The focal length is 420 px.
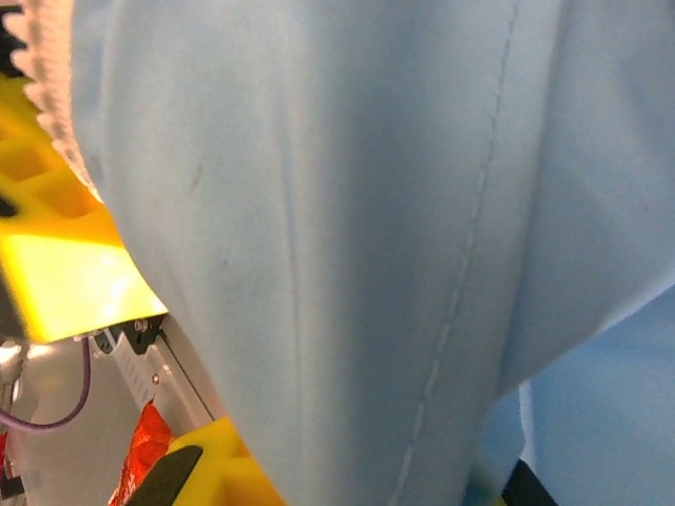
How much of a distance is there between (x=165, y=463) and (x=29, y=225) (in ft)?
0.180

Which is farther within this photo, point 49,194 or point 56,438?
point 56,438

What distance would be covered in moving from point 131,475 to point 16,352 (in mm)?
457

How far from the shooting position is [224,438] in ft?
0.220

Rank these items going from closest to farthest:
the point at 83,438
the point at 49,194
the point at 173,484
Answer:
1. the point at 173,484
2. the point at 49,194
3. the point at 83,438

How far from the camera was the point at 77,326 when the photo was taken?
9.5 cm

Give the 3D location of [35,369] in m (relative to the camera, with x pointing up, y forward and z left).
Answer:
(-0.174, 0.614, 0.450)

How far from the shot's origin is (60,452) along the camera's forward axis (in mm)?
537

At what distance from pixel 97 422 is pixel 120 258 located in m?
0.470

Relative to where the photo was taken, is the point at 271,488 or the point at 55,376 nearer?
the point at 271,488

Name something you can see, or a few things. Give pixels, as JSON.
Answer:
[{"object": "orange snack bag", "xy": [142, 464]}]

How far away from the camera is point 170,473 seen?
5.7 centimetres

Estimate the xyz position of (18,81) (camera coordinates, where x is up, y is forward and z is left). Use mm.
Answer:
(42, 102, 79)

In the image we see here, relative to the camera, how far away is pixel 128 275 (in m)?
0.093

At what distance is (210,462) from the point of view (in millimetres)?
60

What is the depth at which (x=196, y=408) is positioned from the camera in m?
0.330

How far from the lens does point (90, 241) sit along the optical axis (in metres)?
0.086

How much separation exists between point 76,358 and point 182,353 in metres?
0.251
